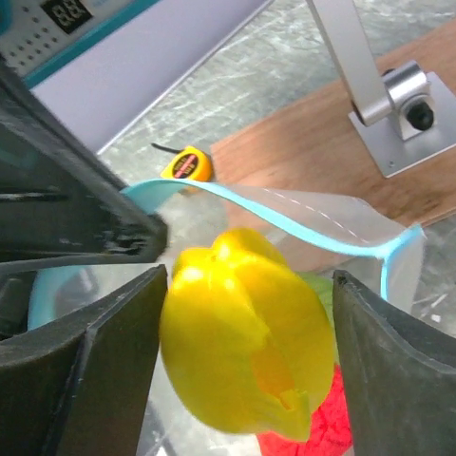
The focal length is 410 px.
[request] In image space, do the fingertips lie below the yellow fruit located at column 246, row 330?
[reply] No.
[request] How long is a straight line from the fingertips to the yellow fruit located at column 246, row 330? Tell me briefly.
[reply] About 3.1 centimeters straight-line.
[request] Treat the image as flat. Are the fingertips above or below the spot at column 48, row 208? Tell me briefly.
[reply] In the image, the fingertips are below the spot at column 48, row 208.
